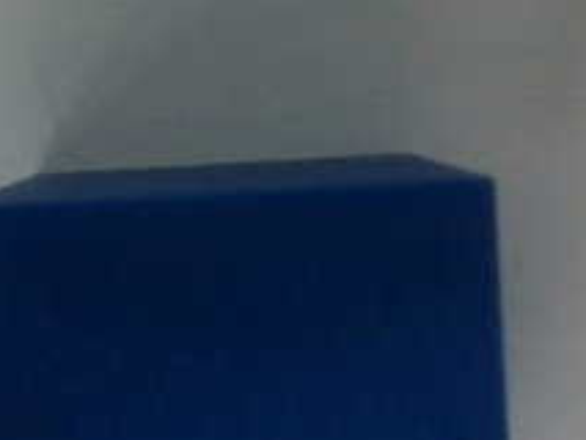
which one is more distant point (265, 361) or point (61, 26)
point (61, 26)

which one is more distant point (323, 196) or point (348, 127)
point (348, 127)

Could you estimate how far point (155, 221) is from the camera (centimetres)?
11.4

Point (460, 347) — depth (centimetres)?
11.8

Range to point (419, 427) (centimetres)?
11.8

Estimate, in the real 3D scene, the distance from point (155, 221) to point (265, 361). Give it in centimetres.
1.7

